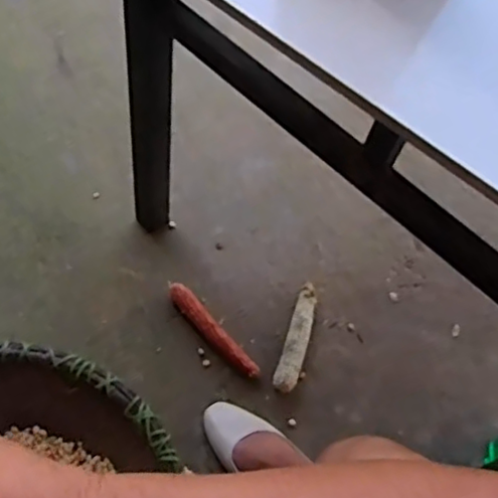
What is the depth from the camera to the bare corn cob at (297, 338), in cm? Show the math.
Edges: (314, 285), (281, 393)
True size across the line of sight ≈ 16.8 cm
Size in pixels = sqrt((314 - 281)^2 + (393 - 285)^2) = 113 px
Focal length ≈ 630 px
Depth = focal length * true size / size in pixels = 630 * 16.8 / 113 = 93.7 cm
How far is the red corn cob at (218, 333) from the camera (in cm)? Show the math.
Edges: (169, 283), (254, 379)
True size across the line of sight ≈ 19.0 cm
Size in pixels = sqrt((254 - 169)^2 + (379 - 283)^2) = 128 px
Depth = focal length * true size / size in pixels = 630 * 19.0 / 128 = 93.5 cm
